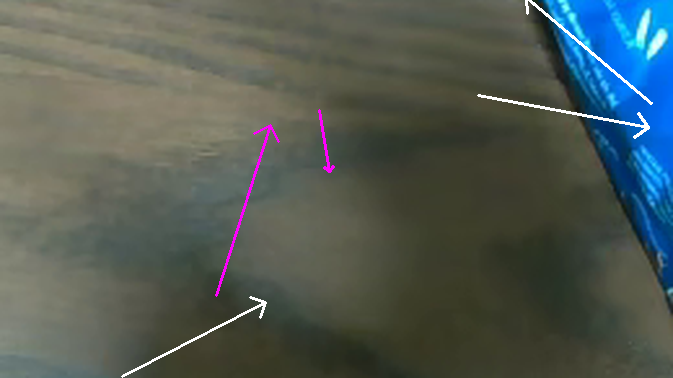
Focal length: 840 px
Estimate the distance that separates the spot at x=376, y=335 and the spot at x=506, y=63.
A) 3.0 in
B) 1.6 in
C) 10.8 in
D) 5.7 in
A
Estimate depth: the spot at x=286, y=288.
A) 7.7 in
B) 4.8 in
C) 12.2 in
A
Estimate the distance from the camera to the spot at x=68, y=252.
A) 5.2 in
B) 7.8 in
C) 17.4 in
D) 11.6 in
B
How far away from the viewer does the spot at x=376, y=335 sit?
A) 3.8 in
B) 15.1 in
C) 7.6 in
C
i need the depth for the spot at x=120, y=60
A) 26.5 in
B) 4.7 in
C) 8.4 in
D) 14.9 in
C
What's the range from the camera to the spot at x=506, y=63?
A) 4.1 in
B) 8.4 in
B
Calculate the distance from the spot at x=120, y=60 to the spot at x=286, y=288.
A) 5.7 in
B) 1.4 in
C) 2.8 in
C
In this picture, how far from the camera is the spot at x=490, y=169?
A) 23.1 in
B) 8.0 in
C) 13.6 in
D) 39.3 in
B
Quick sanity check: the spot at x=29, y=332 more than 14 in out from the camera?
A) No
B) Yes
A
